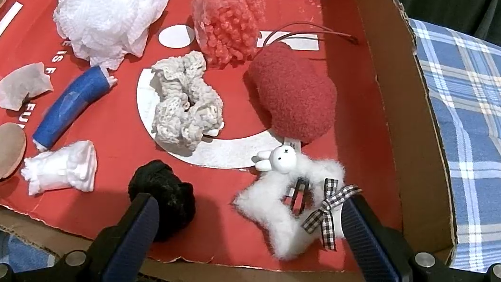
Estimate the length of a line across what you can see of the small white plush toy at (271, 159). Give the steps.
Actual size ≈ 2.2 cm
Edges: (258, 159), (296, 159)
Apparent size = 296 - 258 = 38 px
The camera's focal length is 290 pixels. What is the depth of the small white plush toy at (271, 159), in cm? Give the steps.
Depth = focal length · actual size / apparent size = 290 · 2.2 / 38 = 16.8 cm
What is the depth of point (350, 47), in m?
0.21
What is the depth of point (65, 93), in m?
0.18
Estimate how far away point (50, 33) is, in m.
0.25
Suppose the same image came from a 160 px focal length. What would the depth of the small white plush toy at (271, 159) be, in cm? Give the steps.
Depth = focal length · actual size / apparent size = 160 · 2.2 / 38 = 9.3 cm
